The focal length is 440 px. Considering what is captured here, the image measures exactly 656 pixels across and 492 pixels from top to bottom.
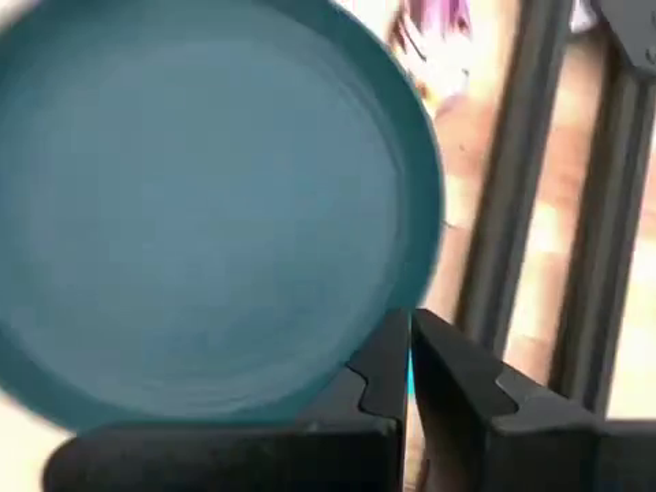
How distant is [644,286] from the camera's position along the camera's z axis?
223 mm

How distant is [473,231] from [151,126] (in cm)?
16.4

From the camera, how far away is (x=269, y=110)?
22.0 cm

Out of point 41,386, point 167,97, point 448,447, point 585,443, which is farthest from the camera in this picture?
point 167,97

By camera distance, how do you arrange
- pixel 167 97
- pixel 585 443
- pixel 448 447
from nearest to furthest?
1. pixel 585 443
2. pixel 448 447
3. pixel 167 97

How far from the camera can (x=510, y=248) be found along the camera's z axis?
8.07 inches

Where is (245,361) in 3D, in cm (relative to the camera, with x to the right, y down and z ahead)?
(-3.7, 5.2, 20.3)

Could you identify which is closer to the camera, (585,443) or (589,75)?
(585,443)

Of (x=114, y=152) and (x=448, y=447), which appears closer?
(x=448, y=447)

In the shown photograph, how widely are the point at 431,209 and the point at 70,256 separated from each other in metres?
0.165

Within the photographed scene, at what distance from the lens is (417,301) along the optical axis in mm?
199

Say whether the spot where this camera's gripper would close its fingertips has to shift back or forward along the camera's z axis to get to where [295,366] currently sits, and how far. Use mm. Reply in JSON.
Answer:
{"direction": "forward", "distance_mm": 96}

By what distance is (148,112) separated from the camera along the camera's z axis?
0.707 ft

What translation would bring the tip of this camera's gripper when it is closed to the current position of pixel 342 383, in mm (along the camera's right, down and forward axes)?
(-17, 1, -40)

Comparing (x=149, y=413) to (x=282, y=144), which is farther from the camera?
(x=282, y=144)

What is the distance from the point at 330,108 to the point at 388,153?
0.037m

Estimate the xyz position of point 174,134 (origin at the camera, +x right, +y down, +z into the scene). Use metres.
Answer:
(-0.072, -0.052, 0.215)

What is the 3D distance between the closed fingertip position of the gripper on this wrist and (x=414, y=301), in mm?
95

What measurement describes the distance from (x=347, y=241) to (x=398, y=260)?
26 mm

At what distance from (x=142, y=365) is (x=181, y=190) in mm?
80

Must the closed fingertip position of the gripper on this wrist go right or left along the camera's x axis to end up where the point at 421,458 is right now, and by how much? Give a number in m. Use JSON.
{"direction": "right", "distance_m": 0.024}

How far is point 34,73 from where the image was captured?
210mm

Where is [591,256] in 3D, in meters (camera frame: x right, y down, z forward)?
(0.133, 0.005, 0.212)

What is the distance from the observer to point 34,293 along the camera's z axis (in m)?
0.201

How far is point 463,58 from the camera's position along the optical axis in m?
0.217

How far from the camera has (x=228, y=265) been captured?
0.685ft

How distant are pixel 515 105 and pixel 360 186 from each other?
8.9 cm
